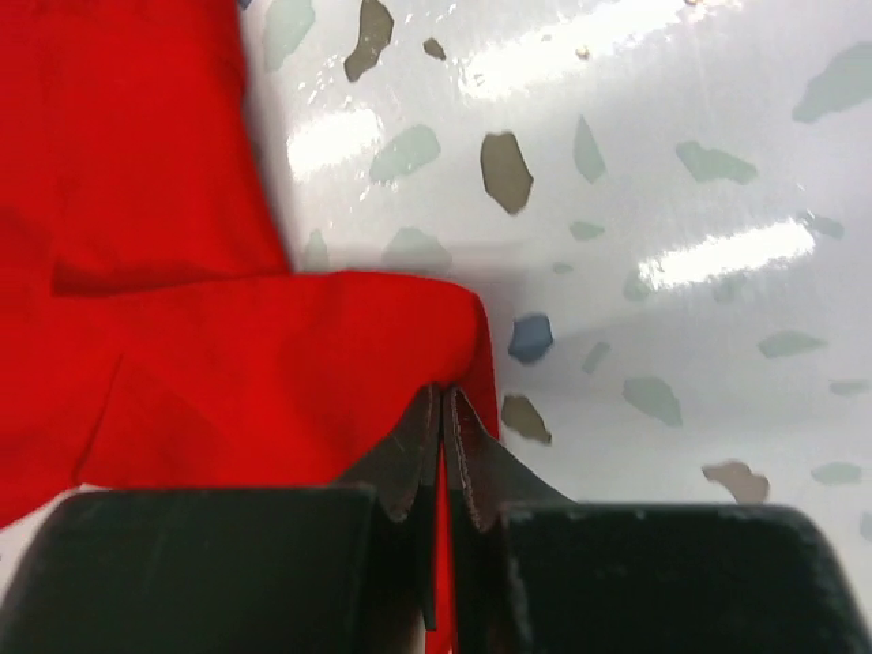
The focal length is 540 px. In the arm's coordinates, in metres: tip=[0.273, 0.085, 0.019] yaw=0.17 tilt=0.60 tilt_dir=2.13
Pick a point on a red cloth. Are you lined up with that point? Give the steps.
Red cloth: at (170, 360)
Where the gripper would land if lowered vertically: (451, 384)
Error right in the picture ≈ -0.088 m
Error up in the picture ≈ 0.004 m
Picture right, in the arm's axes = (cos(yaw), sin(yaw)) = (cos(0.17), sin(0.17)) = (0.986, 0.169)
Picture up, in the arm's axes = (-sin(yaw), cos(yaw)) = (-0.169, 0.986)
Move = error right × picture right + error up × picture up = -0.088 × (0.986, 0.169) + 0.004 × (-0.169, 0.986) = (-0.087, -0.011) m
Target = tip + move = (0.273, 0.085) + (-0.087, -0.011) = (0.186, 0.074) m
Length of the move = √((-0.087)² + (-0.011)²) = 0.088 m
Lined up (within 0.02 m)? 0.088 ≥ 0.02, so no
